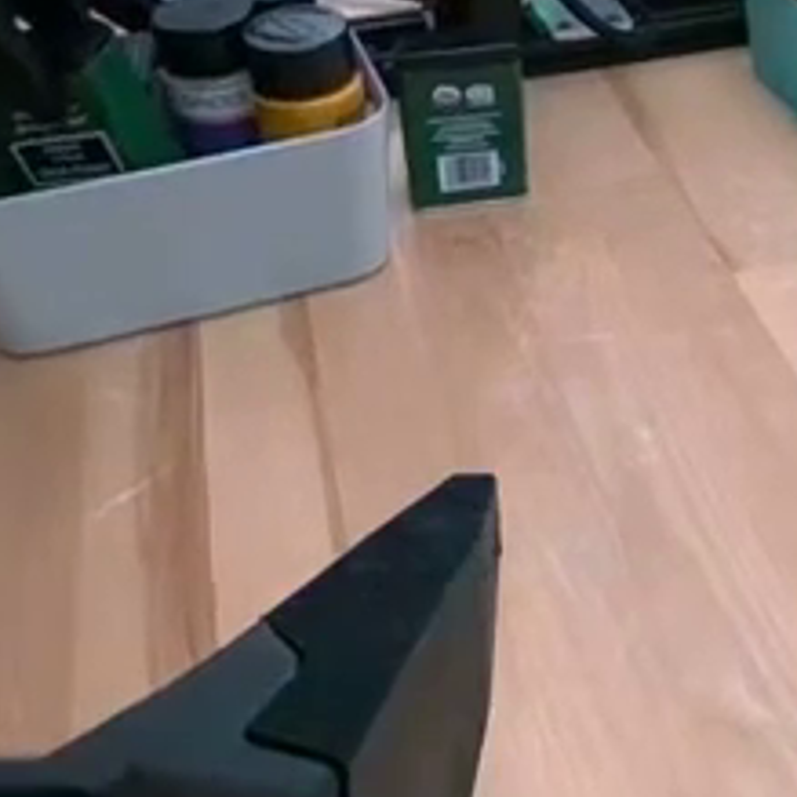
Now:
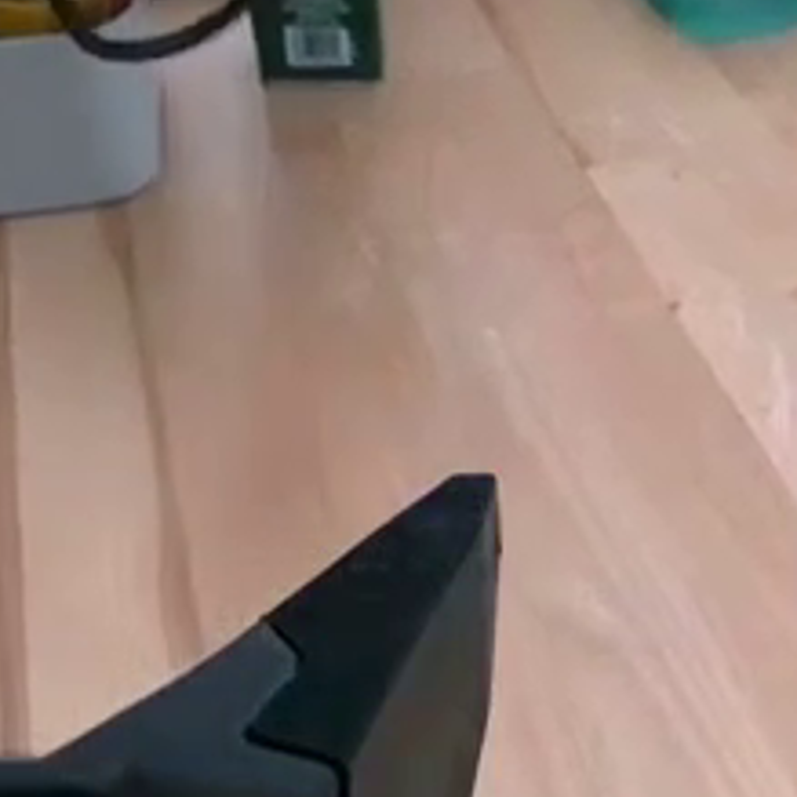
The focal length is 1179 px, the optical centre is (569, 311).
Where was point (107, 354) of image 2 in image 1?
[290, 445]
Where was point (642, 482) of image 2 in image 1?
[790, 579]
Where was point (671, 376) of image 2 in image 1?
out of view
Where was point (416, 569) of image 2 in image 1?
on the gripper
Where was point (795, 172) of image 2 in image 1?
out of view
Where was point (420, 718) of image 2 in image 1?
on the gripper
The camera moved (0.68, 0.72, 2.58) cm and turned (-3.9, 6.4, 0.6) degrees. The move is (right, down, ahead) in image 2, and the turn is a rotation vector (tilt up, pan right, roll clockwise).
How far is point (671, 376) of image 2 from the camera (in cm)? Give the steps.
Match in image 1: out of view, so can't triangulate
Depth by eye ~ 42.1 cm
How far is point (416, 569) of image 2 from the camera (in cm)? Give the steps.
Match in image 1: it moves with the camera, so can't triangulate
Depth by eye ~ 8.2 cm
